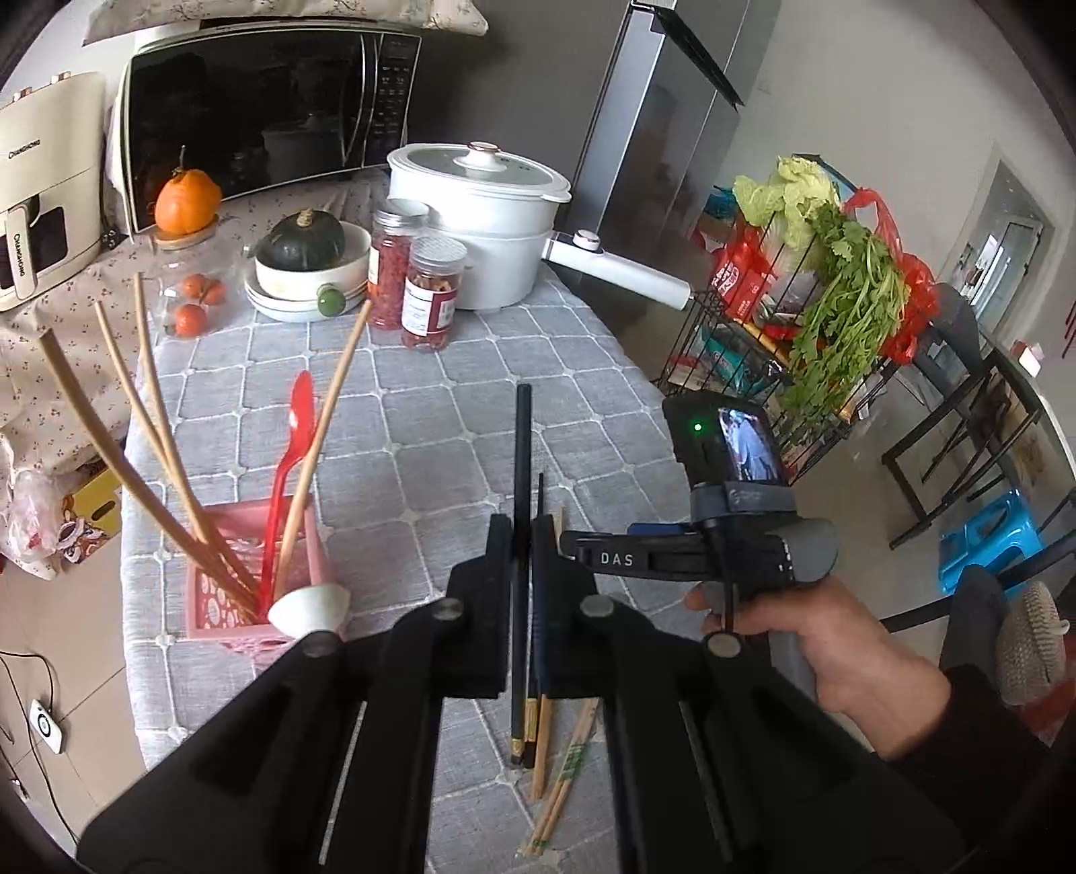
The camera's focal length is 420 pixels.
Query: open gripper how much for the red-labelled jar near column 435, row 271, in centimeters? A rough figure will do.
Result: 5 centimeters
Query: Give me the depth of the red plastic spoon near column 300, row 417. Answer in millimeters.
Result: 181 millimeters
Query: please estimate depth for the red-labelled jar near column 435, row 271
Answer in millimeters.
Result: 378 millimeters
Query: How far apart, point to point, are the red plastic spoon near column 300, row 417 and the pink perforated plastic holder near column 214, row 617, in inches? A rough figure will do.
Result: 5 inches
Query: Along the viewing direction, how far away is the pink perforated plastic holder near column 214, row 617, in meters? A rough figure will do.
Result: 0.15 meters
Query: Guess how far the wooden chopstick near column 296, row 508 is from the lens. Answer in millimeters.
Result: 188 millimeters
